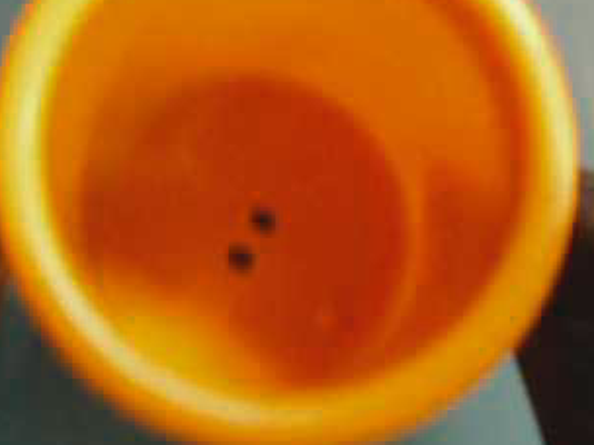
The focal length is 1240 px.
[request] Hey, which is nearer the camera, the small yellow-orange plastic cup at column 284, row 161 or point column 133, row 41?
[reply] point column 133, row 41
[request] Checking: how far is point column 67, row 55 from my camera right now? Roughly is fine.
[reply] approx. 0.12 m
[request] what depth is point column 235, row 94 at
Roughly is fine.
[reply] approx. 0.18 m
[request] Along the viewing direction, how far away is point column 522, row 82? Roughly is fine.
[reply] approx. 0.13 m
